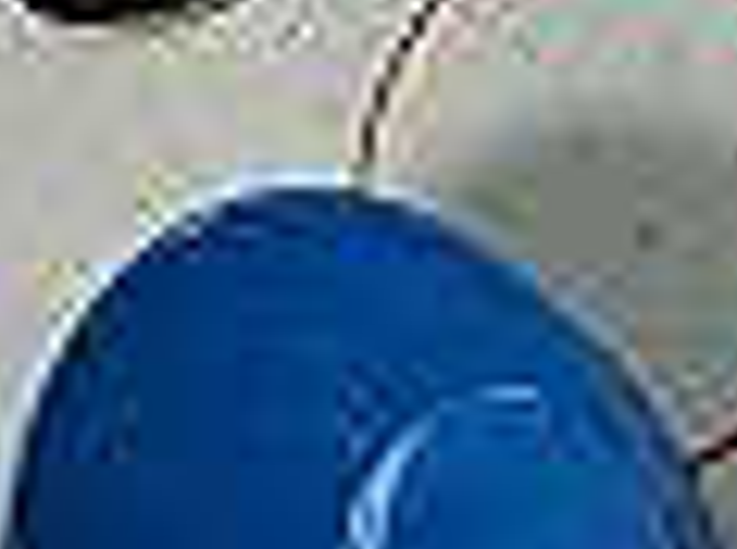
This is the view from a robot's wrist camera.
**Estimate the camera's range to the spot at pixel (630, 355). Answer in a sentence.**
The depth is 21.4 cm.

**Estimate the camera's range to the blue bowl at (368, 542). Answer in a sentence.**
The depth is 25.5 cm.

**Estimate the camera's range to the spot at pixel (368, 155). Answer in a sentence.**
The depth is 26.7 cm.

**Estimate the camera's range to the spot at pixel (18, 93). Answer in a sentence.**
The depth is 36.8 cm.

**Estimate the camera's range to the spot at pixel (31, 280). Answer in a sentence.**
The depth is 35.9 cm.

**Estimate the camera's range to the spot at pixel (43, 43). Answer in a sentence.**
The depth is 36.0 cm.

**How far is the spot at pixel (618, 93) from where the picture was taken? Answer in a sentence.**
I'd say 21.9 cm.

**If I'm looking through this camera, how far away is the spot at pixel (605, 106)? Tell me briefly.**
About 22.1 cm.

